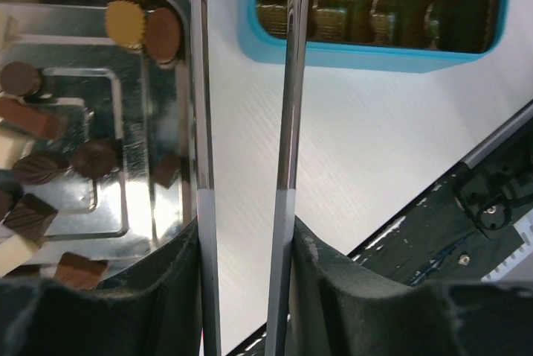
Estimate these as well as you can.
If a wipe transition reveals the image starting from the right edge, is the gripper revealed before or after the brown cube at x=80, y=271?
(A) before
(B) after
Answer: (A)
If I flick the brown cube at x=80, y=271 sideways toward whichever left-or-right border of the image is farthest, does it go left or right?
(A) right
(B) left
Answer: (A)
